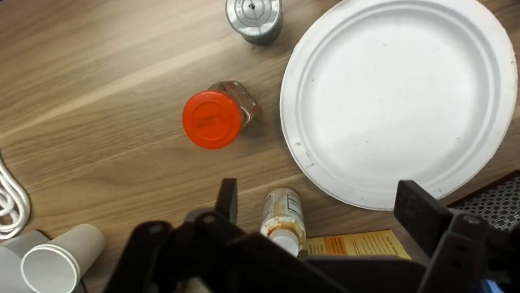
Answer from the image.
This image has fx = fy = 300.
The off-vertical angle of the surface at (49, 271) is 83°.
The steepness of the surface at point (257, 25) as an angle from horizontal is 7°.
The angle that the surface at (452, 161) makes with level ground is 45°.
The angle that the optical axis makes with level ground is 76°.
